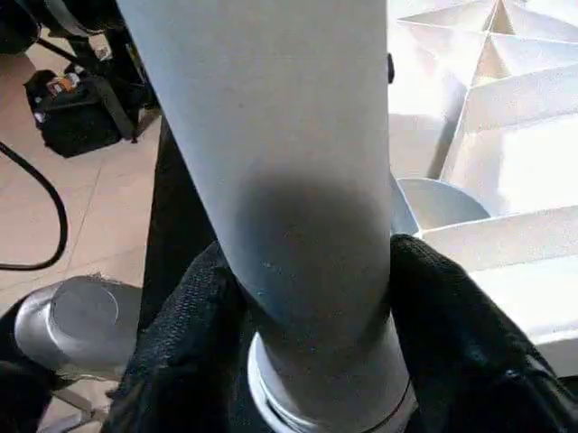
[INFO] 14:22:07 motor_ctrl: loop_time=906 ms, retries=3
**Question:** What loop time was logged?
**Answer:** 906 ms

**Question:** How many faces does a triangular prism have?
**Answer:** A triangular prism has five faces.

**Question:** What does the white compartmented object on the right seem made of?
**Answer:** It seems to be made of white plastic.

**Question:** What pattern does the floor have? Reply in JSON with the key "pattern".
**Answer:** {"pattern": "tiled"}

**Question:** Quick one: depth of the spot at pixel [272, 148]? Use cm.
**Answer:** 5.9 centimeters.

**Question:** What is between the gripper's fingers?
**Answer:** A pale grey, tube-like object

